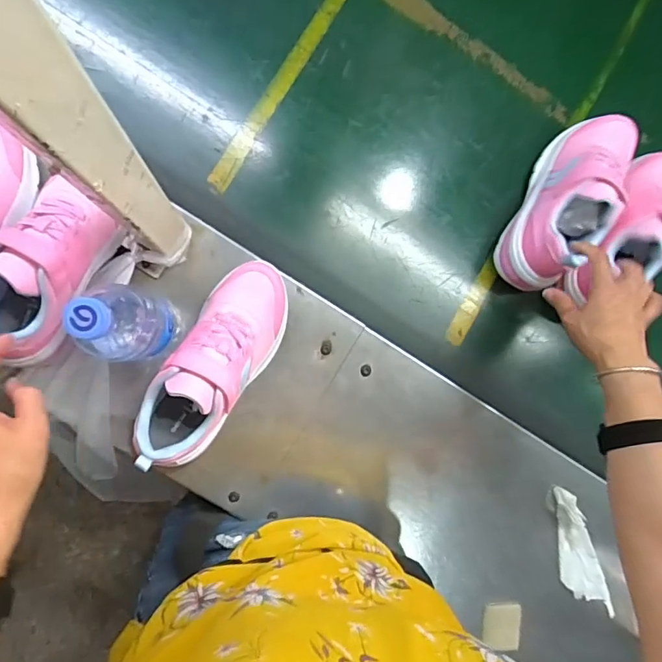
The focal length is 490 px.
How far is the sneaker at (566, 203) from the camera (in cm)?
61.0
